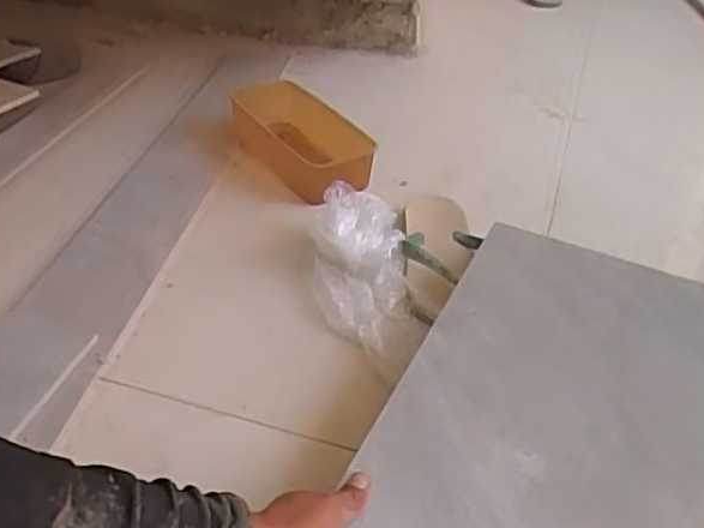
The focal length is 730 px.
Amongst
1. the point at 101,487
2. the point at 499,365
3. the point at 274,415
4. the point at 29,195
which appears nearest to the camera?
the point at 101,487

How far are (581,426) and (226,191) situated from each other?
0.606m

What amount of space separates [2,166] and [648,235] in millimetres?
898

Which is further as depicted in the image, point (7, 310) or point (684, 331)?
point (7, 310)

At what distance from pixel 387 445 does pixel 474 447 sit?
0.228 ft

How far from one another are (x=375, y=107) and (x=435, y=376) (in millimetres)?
879

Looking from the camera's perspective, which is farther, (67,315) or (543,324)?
(67,315)

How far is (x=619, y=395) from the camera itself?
614 millimetres

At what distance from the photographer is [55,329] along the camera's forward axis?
0.777m

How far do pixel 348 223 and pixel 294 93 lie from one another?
333mm

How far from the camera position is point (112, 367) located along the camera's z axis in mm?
755

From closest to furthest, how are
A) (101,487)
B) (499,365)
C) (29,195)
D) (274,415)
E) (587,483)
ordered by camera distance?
(101,487) → (587,483) → (499,365) → (274,415) → (29,195)

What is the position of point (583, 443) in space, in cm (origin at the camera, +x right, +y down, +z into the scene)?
(18.6, 14.4, 58.1)

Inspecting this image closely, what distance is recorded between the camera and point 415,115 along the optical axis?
1.417 metres

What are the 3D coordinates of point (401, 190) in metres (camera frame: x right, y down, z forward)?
(0.072, -0.108, 1.062)

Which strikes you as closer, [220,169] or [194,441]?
[194,441]

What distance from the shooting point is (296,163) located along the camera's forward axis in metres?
1.017

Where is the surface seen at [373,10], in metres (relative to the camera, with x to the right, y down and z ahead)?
(0.041, -0.481, 1.377)

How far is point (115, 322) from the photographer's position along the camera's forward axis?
780 millimetres

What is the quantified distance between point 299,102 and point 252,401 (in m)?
0.544

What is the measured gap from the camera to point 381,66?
4.680ft

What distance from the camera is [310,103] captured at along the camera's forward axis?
1.099 metres

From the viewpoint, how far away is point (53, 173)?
3.474 ft
